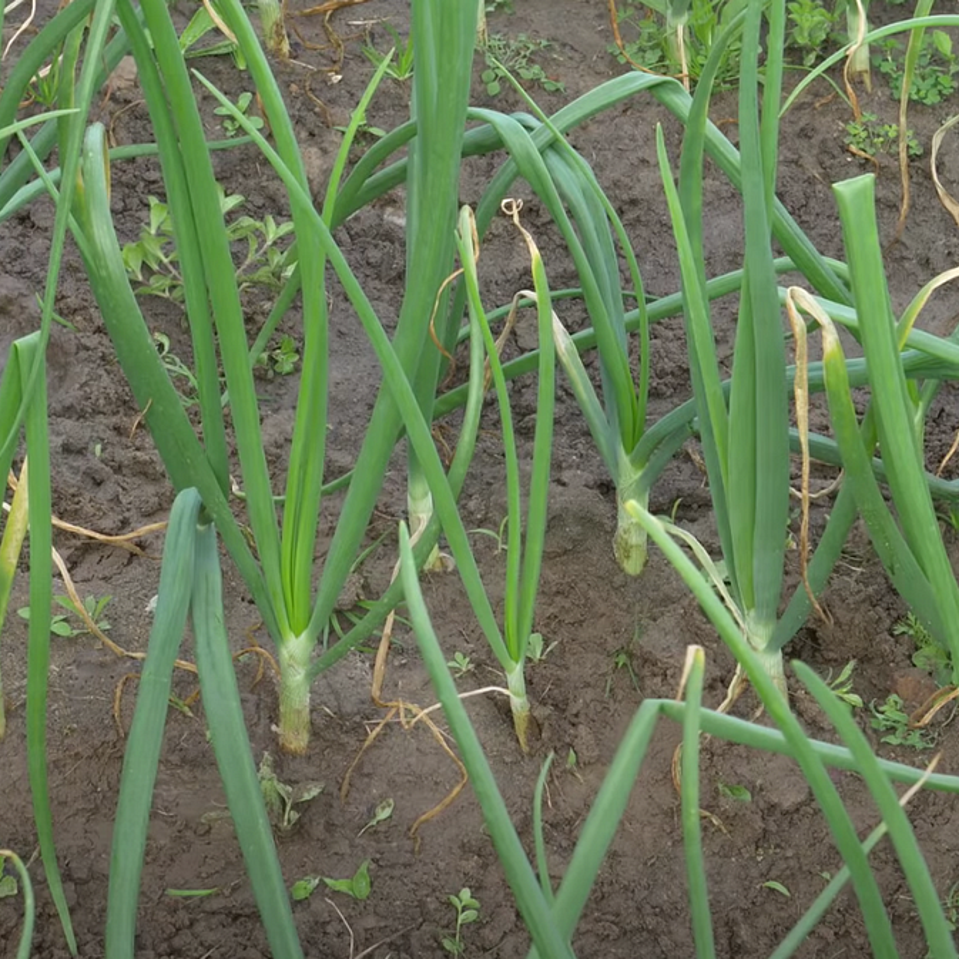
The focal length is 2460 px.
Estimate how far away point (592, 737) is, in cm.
101.7
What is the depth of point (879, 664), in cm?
104.4
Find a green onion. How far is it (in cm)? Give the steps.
Position in the image: (537, 505)
Endpoints: (510, 203), (526, 748)
Size in the image = √((526 - 510)² + (748 - 203)²) = 545 px
True size ≈ 21.0 cm
Depth = focal length × true size / size in the image = 2460 × 21.0 / 545 = 94.8 cm
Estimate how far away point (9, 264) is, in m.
1.275
